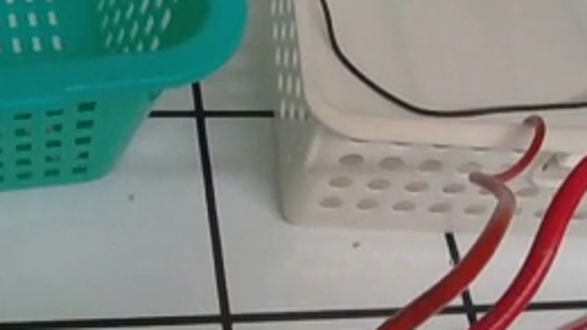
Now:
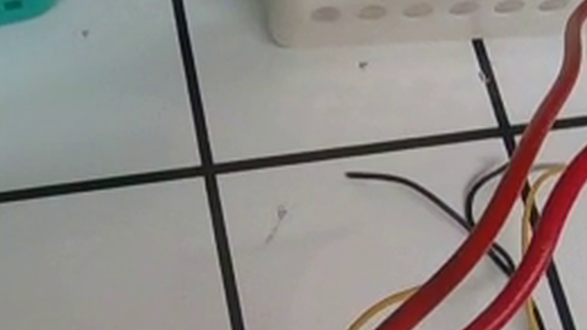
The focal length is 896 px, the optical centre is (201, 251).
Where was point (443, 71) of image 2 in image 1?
[420, 256]
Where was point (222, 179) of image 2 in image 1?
[237, 327]
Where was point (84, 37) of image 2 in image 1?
[130, 200]
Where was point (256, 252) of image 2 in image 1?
out of view
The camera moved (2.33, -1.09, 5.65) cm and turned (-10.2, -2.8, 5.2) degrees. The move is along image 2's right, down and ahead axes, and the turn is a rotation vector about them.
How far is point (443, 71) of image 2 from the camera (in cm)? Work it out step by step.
Match in image 1: (420, 256)
Lens distortion: small
Without the rotation = (420, 256) rotated by (10.2, 2.8, -5.2) degrees = (463, 71)
Parallax in x = 463 - 443 = 20 px
Pixels from centre = 463 - 201 = 262 px
Depth = (focal length * move right - pixels from centre * move ahead) / parallax = (896 * 2.33 - 262 * 5.65) / 20 = (2087.68 - 1480.3) / 20 = 607.38 / 20 = 30.4 cm
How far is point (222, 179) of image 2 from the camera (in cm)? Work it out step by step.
Match in image 1: (237, 327)
Lens distortion: small
Without the rotation = (237, 327) rotated by (10.2, 2.8, -5.2) degrees = (281, 162)
Parallax in x = 281 - 222 = 59 px
Pixels from centre = 281 - 201 = 80 px
Depth = (focal length * move right - pixels from centre * move ahead) / parallax = (896 * 2.33 - 80 * 5.65) / 59 = (2087.68 - 452) / 59 = 1635.68 / 59 = 27.7 cm
